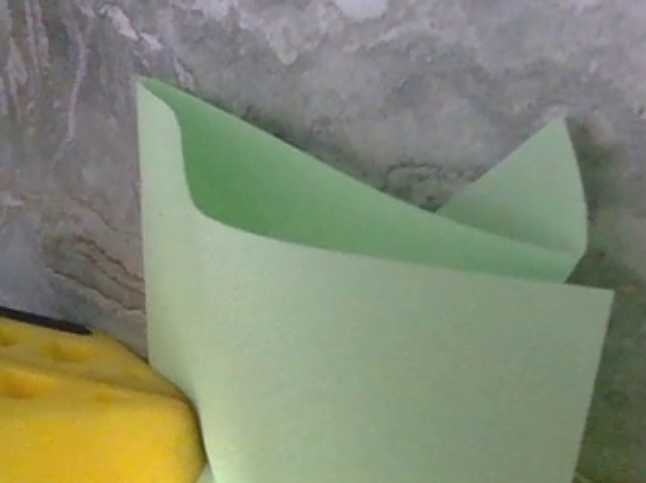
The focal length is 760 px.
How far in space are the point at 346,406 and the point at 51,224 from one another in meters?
0.101

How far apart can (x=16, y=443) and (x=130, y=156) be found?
0.051 metres

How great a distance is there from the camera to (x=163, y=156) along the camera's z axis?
0.114 m

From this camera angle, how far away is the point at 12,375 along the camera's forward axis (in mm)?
125

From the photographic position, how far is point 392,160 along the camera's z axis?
90 millimetres

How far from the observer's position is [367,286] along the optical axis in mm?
75

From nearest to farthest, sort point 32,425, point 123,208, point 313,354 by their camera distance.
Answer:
point 313,354
point 32,425
point 123,208

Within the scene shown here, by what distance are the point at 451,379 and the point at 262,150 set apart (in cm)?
4.4

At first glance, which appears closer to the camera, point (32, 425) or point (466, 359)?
point (466, 359)

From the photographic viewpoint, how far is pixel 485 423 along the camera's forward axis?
6.7 cm

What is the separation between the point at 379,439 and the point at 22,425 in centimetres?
5.9

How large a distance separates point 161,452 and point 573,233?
79 mm

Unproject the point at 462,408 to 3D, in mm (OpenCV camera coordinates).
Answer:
(13, 15, 69)

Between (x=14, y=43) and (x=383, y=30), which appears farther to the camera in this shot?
(x=14, y=43)

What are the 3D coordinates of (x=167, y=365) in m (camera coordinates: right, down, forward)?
(-0.027, 0.022, 0.131)

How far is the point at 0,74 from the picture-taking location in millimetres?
160

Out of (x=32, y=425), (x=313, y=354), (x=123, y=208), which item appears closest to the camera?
(x=313, y=354)

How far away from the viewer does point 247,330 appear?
0.096 meters

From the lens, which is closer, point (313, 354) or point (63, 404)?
point (313, 354)

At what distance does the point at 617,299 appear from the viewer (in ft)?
0.240

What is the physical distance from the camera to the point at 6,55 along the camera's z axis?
0.512 ft

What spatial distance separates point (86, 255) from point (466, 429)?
0.104 m

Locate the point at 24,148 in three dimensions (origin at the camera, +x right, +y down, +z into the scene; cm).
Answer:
(-6.2, -1.9, 16.1)
